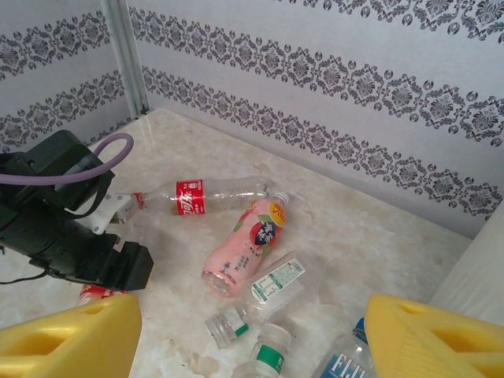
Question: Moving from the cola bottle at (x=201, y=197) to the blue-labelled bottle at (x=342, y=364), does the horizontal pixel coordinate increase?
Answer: yes

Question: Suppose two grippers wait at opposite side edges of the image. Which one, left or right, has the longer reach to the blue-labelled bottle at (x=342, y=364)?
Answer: left

